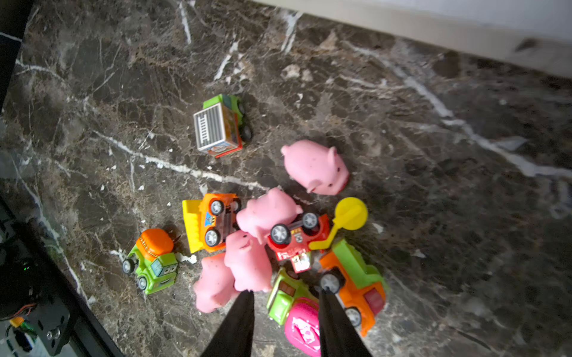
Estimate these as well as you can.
Up-down offset from the TCP line to the glossy green-and-pink toy car located at x=282, y=299, per the wrist camera?
=> Down 3.9 centimeters.
How much more must the gripper move forward for its fingers to be level with the glossy green-and-pink toy car located at x=282, y=299?
=> 2.6 centimeters.
